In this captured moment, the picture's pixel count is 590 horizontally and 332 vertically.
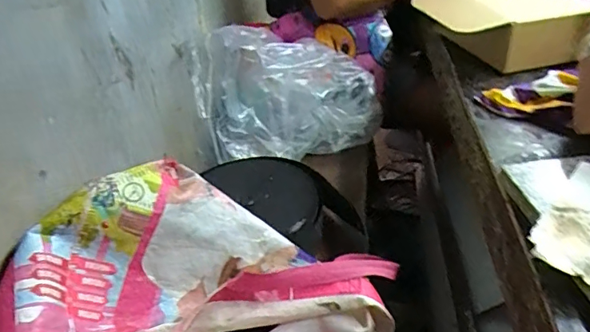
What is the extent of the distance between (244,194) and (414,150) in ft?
3.47

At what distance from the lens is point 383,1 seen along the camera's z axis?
106.2 centimetres

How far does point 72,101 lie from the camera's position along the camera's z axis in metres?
0.58

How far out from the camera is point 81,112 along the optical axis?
0.60m

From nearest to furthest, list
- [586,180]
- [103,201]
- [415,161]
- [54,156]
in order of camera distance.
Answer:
[586,180] < [103,201] < [54,156] < [415,161]

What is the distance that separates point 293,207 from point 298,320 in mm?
228

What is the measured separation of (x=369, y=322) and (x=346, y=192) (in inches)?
14.35

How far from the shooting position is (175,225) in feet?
1.78

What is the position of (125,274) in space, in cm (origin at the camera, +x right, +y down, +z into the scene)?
(-18.5, 11.9, 52.9)

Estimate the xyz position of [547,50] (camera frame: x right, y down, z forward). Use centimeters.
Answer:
(35.2, -16.1, 67.6)

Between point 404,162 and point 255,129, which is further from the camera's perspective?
point 404,162

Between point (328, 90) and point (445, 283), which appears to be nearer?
point (328, 90)

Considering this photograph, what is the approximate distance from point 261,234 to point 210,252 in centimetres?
7.0

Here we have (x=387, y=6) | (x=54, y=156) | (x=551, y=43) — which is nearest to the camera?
(x=54, y=156)

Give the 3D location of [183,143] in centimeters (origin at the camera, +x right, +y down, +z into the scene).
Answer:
(-20.5, -4.2, 88.8)

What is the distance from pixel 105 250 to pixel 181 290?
0.10 meters

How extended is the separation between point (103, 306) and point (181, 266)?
91mm

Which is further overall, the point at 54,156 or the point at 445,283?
the point at 445,283

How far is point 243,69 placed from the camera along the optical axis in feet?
2.93

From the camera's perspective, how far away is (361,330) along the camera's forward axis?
0.52 meters

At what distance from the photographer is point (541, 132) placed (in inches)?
21.57

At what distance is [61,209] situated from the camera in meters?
0.49

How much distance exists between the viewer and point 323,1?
1.00 meters
